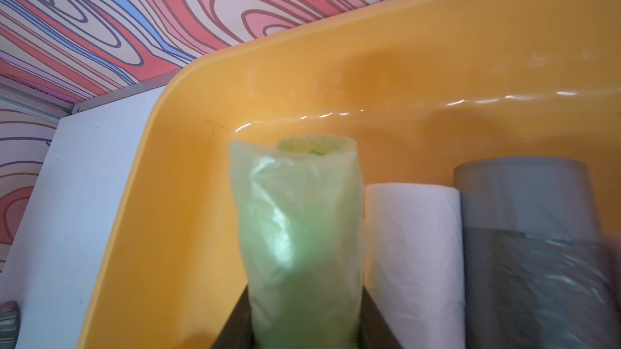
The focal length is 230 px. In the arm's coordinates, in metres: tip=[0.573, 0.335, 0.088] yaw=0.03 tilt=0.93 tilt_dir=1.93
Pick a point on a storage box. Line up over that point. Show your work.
Storage box: pixel (410, 71)
Spot straight below the gripper: (344, 271)
Error right in the image ≈ 0.058 m
Error up in the image ≈ 0.105 m
Image right, in the arm's axes = (cos(yaw), sin(yaw)) = (cos(0.03), sin(0.03)) = (1.000, 0.030)
Image up, in the arm's axes = (-sin(yaw), cos(yaw)) = (-0.030, 1.000)
Move = error right · image right + error up · image up = 0.058 · (1.000, 0.030) + 0.105 · (-0.030, 1.000) = (0.055, 0.107) m
Goal = tip + move = (0.573, 0.335) + (0.055, 0.107) = (0.628, 0.442) m
Length of the move = √(0.055² + 0.107²) = 0.120 m
Already lined up (within 0.02 m)? 0.120 ≥ 0.02, so no
